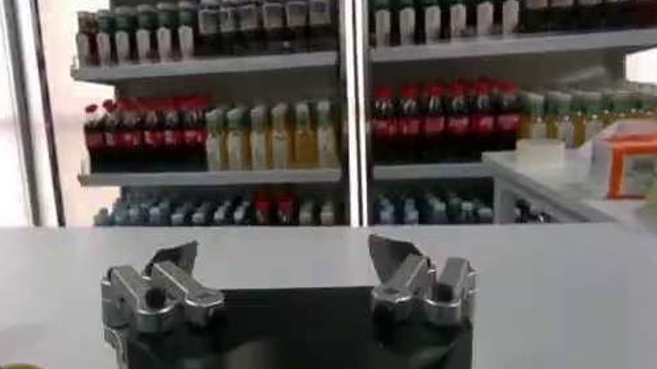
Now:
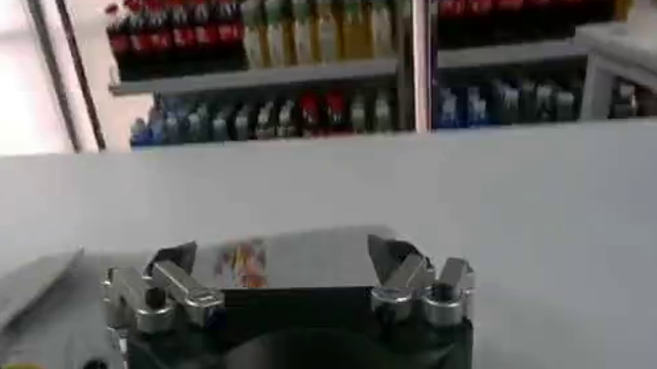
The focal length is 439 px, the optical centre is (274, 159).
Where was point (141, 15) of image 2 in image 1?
[117, 115]
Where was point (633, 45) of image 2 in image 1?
[517, 170]
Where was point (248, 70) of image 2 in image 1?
[208, 170]
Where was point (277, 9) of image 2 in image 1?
[238, 120]
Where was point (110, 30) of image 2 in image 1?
[87, 127]
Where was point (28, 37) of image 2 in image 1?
[10, 126]
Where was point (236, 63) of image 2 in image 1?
[198, 164]
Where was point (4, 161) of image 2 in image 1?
out of view
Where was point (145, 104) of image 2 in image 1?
[111, 196]
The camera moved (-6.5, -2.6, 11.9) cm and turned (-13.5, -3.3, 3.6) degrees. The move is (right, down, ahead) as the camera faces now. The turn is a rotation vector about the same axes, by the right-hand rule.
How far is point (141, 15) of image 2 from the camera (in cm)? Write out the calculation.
Match in image 1: (117, 115)
Lens distortion: small
Corrected for the turn = (117, 115) rotated by (13.5, 3.3, -3.6) degrees = (132, 18)
Parallax in x = 132 - 141 = -9 px, too small to triangulate
Depth by eye: about 131.9 cm
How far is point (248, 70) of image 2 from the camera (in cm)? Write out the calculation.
Match in image 1: (208, 170)
Lens distortion: small
Corrected for the turn = (208, 170) rotated by (13.5, 3.3, -3.6) degrees = (230, 69)
Parallax in x = 230 - 248 = -18 px
Pixels from centre = 230 - 274 = -44 px
Depth = (focal length * move right - pixels from centre * move ahead) / parallax = (439 * (-6.5) - (-44) * 11.9) / (-18) = (-2853.5 - (-523.6)) / (-18) = -2329.9 / (-18) = 129.4 cm
